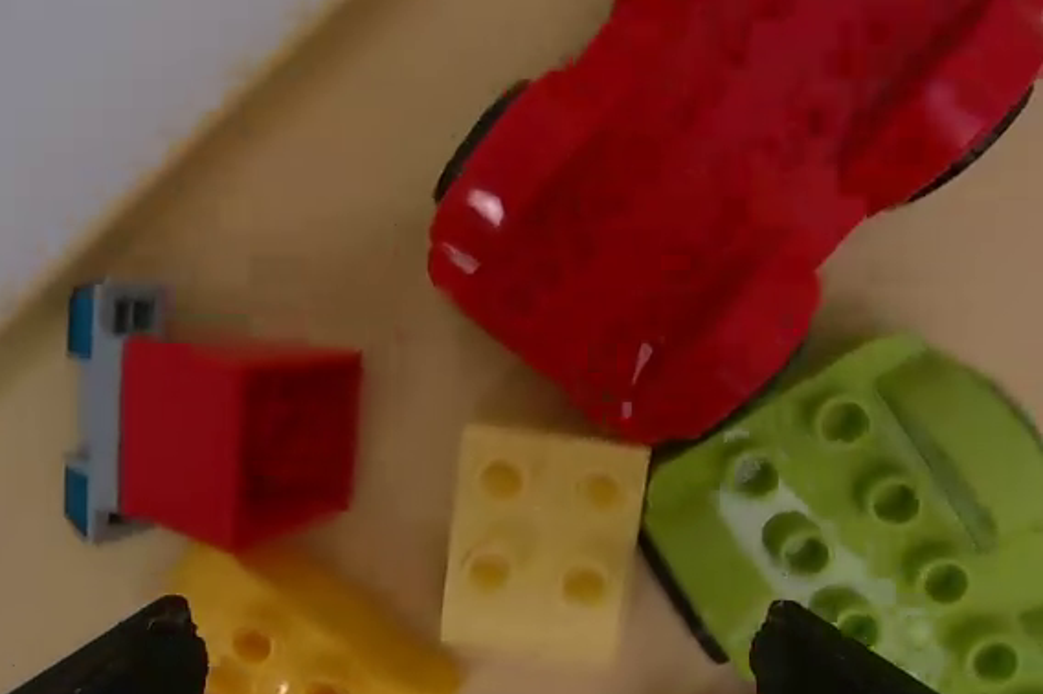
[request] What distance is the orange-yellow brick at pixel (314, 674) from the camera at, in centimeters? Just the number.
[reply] 13.4
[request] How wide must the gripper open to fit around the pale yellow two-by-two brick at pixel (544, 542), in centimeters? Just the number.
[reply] 3.2
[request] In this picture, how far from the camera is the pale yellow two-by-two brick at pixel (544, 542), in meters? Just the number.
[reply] 0.128
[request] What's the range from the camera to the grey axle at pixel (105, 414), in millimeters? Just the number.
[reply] 134
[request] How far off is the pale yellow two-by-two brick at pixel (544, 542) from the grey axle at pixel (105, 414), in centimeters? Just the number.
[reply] 8.5
